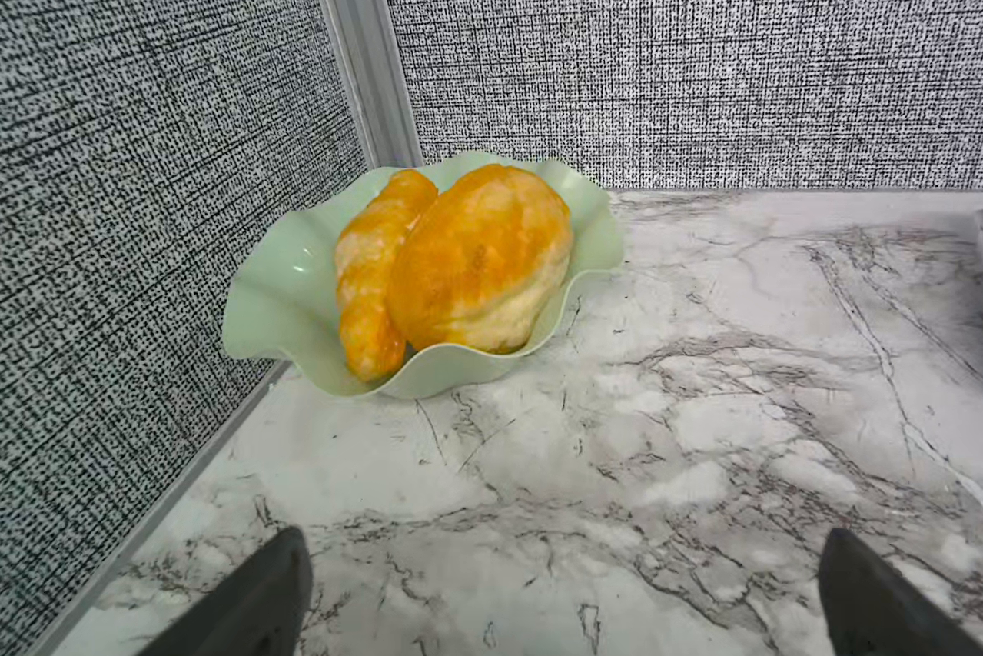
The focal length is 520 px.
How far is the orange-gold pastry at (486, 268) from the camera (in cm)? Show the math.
Real span ≈ 7.2 cm
Opposite edges: (415, 226), (544, 302)
Span in pixels = √((544 − 415)² + (302 − 226)²) = 150 px
Depth = focal length × real span / span in pixels = 520 × 7.2 / 150 = 25.0 cm
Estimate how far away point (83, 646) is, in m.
0.196
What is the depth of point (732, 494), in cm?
22.2
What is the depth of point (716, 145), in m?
0.491
